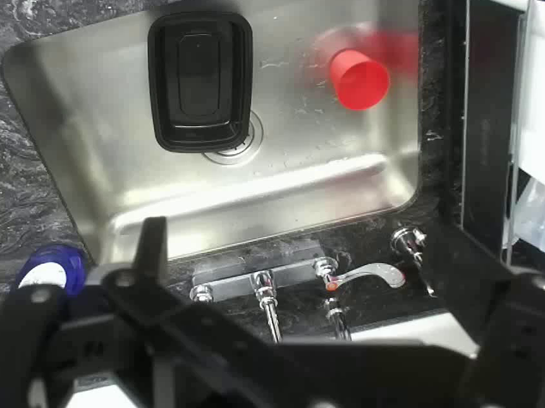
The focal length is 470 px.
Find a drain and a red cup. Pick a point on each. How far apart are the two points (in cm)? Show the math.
Drain: pixel (235, 155), depth: about 83.6 cm
Red cup: pixel (358, 75), depth: about 67.3 cm
Difference in the image plane: about 19.8 cm
Depth difference = 83.6 - 67.3 = 16.3 cm
Distance = sqrt(difference in the image plane^2 + depth difference^2) = sqrt(19.8^2 + 16.3^2) = 25.6 cm
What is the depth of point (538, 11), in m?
0.43
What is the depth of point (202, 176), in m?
0.86
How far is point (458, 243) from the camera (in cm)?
14.1
